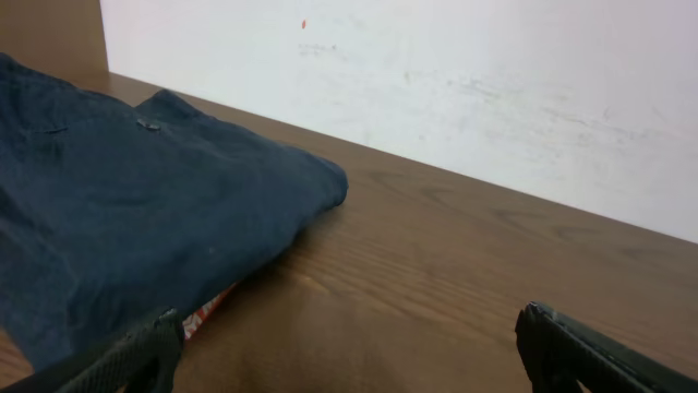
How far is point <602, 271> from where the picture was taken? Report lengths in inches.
Approx. 18 inches.
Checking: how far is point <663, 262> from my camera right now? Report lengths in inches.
Approx. 20 inches.
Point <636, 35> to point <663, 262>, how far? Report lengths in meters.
Approx. 0.33 meters.
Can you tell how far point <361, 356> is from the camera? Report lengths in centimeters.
Approx. 28 centimeters.
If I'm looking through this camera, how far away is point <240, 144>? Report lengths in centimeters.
Approx. 33 centimeters.
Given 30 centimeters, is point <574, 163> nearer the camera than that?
Nope.
